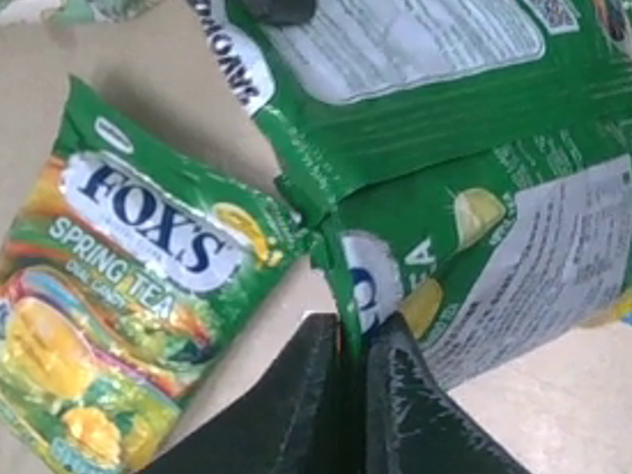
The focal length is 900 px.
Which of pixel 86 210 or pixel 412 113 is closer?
pixel 412 113

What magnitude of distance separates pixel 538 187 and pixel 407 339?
48 millimetres

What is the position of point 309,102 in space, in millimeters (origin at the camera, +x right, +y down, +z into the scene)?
(-1, -20, 133)

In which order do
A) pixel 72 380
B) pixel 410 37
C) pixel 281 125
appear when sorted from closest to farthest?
1. pixel 281 125
2. pixel 410 37
3. pixel 72 380

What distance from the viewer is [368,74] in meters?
0.14

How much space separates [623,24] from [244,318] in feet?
0.83

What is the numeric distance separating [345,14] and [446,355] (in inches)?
2.56

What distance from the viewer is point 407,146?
0.467ft

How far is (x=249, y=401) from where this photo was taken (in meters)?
0.11

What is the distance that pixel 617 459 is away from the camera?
1.225ft

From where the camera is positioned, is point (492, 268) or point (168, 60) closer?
point (492, 268)

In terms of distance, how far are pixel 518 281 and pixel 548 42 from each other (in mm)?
48

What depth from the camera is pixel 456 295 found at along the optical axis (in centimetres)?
15.5

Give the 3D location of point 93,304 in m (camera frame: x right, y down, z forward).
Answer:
(-0.099, 0.030, 0.414)

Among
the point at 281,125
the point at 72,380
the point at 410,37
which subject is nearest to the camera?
the point at 281,125

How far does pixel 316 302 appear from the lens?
415mm

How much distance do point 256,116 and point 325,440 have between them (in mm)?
53

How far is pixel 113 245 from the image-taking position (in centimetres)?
41.9

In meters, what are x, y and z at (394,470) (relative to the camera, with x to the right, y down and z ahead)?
(0.007, 0.022, 0.085)

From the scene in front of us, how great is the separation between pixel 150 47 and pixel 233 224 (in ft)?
0.34

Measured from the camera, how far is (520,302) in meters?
0.17

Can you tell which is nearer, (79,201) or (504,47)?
(504,47)

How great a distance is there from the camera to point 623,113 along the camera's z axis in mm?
185
